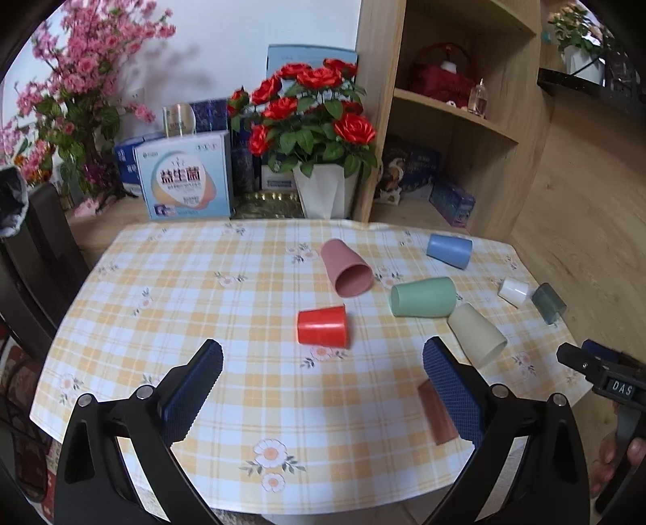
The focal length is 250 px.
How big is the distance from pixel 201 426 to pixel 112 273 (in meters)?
0.41

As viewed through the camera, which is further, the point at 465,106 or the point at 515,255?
the point at 515,255

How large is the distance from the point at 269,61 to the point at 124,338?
31.28 inches

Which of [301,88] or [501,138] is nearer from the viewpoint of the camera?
[301,88]

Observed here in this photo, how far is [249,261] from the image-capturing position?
490 millimetres

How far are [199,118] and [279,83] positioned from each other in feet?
1.07

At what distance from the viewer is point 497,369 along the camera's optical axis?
1.101ft

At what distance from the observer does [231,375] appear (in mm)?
306

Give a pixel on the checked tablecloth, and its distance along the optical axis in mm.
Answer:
(250,315), 390 mm

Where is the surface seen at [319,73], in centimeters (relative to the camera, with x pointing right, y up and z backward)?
(-0.3, 34.5, -34.1)

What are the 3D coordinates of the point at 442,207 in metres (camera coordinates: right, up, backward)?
(0.441, 0.220, -0.813)

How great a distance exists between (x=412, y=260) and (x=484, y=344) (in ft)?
0.91

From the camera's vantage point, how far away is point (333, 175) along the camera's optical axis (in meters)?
0.53

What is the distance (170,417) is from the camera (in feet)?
0.19

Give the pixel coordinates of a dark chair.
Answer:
(36,250)

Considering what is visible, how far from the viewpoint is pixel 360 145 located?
46.4 centimetres

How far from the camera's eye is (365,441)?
25.4 cm

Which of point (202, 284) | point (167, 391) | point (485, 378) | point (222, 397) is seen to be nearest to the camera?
point (167, 391)

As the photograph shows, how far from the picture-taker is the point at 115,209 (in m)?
0.68
